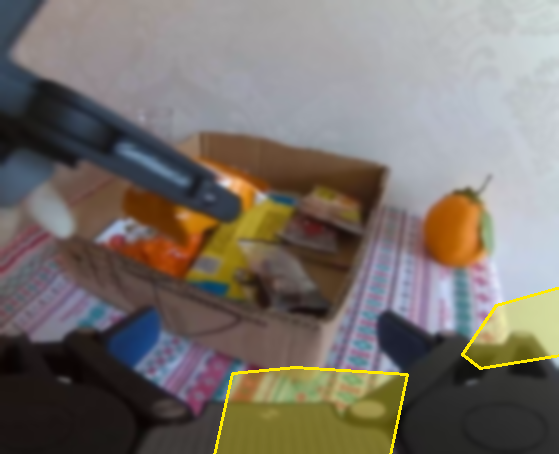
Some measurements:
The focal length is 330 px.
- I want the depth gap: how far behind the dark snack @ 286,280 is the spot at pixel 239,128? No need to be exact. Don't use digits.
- twenty-one centimetres
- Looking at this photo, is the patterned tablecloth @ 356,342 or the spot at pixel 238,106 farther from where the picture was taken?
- the spot at pixel 238,106
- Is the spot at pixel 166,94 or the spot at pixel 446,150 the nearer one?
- the spot at pixel 446,150
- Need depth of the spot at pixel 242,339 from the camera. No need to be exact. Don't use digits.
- twenty-one centimetres
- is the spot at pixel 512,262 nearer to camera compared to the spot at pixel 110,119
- no
